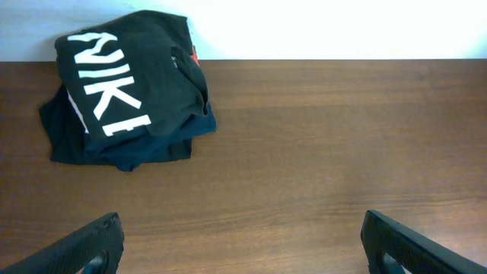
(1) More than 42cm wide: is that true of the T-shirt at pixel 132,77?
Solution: No
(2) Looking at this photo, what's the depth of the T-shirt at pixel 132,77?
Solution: About 43.2cm
